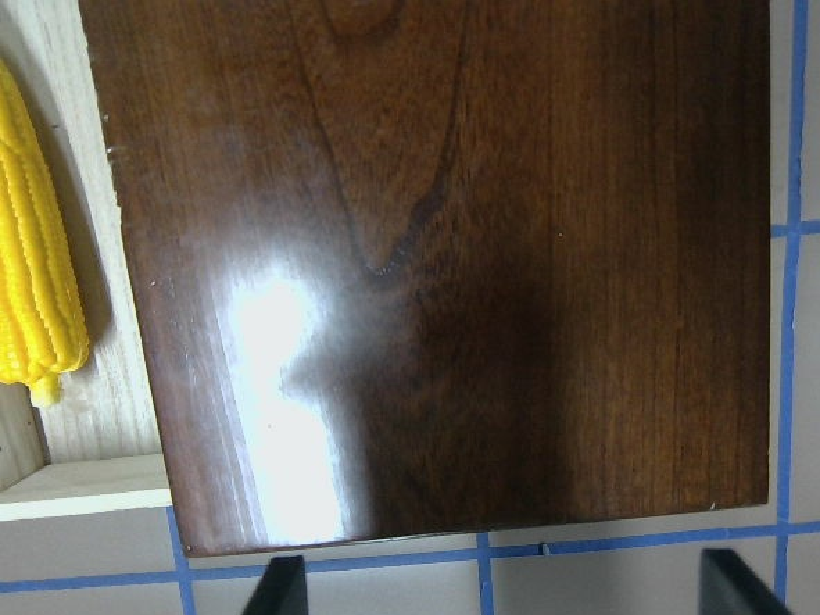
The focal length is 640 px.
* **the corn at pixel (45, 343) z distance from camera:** 39.3 cm
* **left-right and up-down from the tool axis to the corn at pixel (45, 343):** left by 26.1 cm; up by 2.6 cm
